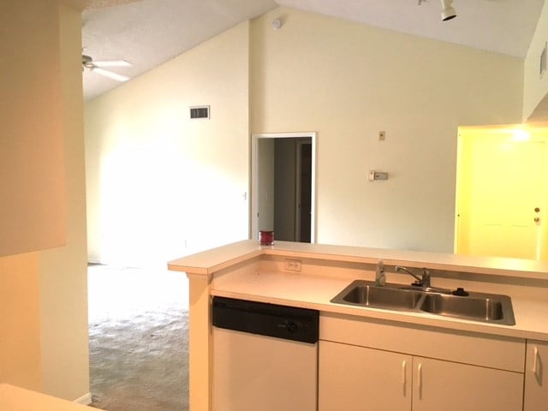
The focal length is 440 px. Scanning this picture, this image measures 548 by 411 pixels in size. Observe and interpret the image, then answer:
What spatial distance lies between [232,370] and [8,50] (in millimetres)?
1905

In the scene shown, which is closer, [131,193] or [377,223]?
[377,223]

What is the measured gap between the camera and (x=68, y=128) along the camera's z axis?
9.16 feet

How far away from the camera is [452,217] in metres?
5.12

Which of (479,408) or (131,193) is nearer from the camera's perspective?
(479,408)

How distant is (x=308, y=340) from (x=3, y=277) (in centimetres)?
132

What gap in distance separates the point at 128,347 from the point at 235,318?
2091 millimetres

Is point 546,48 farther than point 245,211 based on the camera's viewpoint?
No

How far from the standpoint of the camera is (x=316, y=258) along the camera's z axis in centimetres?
270

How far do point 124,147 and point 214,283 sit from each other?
17.3ft

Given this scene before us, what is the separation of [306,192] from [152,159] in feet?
8.60

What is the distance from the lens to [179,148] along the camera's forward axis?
6.63 meters

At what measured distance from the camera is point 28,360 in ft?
4.83

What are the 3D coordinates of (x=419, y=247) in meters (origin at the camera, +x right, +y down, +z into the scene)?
(1.75, 0.50, 5.34)

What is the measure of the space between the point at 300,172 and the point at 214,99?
2022 millimetres

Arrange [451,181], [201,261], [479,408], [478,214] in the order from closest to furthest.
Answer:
[479,408] < [201,261] < [451,181] < [478,214]

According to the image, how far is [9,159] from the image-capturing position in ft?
2.71

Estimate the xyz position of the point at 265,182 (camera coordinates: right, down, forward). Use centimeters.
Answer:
(-14, -34, 669)

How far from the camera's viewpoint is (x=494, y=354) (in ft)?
6.06

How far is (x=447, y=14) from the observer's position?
2.84 metres

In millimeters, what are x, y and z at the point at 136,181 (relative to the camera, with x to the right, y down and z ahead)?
(-2171, -386, 7020)

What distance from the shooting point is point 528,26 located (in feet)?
11.8

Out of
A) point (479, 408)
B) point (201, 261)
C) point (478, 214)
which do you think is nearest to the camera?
point (479, 408)
